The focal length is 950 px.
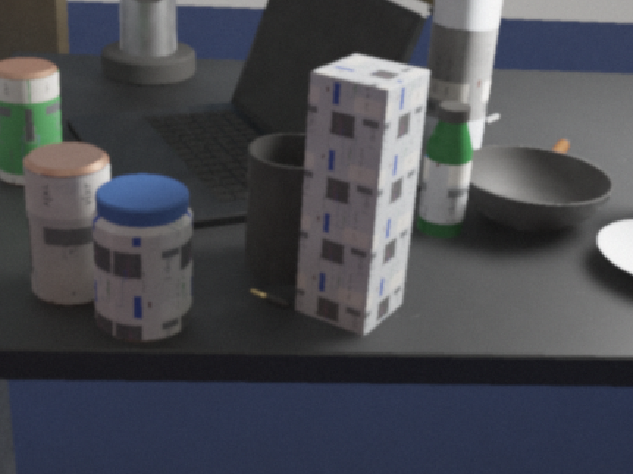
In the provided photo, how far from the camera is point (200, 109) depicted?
1.20m

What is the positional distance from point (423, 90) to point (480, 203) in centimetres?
24.4

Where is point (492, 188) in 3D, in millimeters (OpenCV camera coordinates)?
(189, -52, 1028)

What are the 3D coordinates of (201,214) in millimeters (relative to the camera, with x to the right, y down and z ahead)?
(-111, -21, 921)

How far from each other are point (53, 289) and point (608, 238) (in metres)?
0.52

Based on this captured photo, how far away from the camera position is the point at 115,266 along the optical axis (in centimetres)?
70.1

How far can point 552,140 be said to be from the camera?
3.991ft

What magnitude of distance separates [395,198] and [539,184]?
13.67 inches

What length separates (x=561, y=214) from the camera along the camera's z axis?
0.91m

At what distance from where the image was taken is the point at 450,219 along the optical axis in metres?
0.93

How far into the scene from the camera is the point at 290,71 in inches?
44.04

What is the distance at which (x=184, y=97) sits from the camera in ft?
4.19

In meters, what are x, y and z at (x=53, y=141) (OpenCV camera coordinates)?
(-0.271, -0.099, 0.973)

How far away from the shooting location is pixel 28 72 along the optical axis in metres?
0.93

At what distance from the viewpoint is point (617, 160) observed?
1.16m
